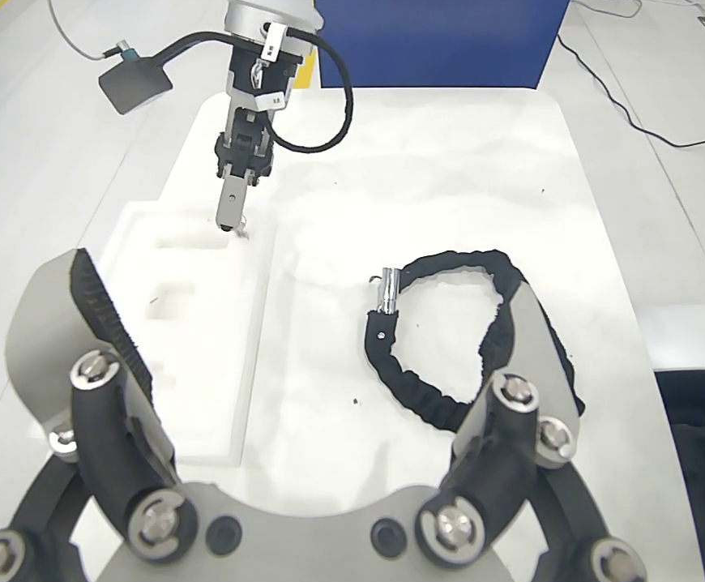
Prompt: So how far away from us is point (389,364) in this picture in cm?
Response: 39.5 centimetres

Prompt: From the viewpoint of this shot, is point (282,230) under 85 centimetres away?
Response: Yep

Prompt: Roughly how far is point (58,487) from point (282,230) in the actual scene in cm?
Response: 45.0 centimetres

Prompt: what is distance of point (229,40) to the camera
(in cm)
Response: 27.5 centimetres

